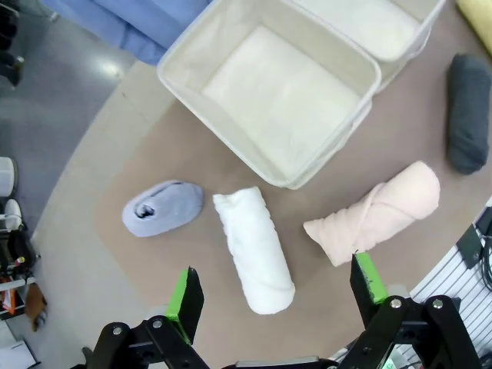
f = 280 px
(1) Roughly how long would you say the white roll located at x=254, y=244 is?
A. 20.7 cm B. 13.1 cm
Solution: A
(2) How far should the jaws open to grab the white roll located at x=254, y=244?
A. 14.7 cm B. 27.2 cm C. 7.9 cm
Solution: C
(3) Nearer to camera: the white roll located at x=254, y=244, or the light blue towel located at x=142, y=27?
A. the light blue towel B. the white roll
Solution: B
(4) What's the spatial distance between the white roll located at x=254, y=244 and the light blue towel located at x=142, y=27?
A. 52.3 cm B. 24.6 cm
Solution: A
